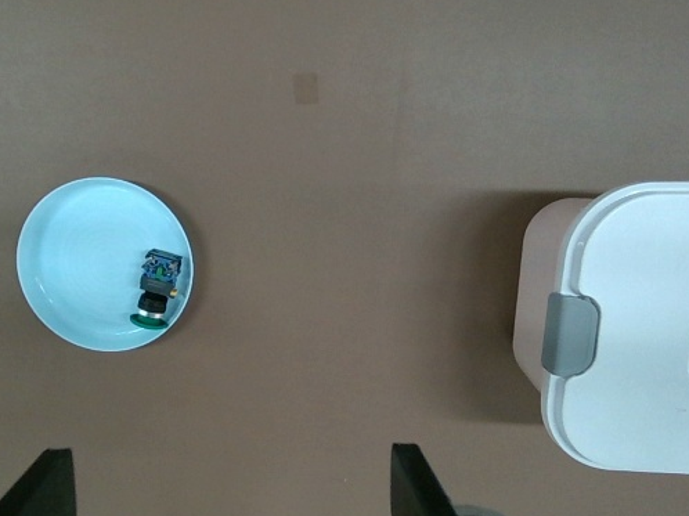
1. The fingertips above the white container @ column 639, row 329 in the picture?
No
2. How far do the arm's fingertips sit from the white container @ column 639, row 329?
Approx. 38.7cm
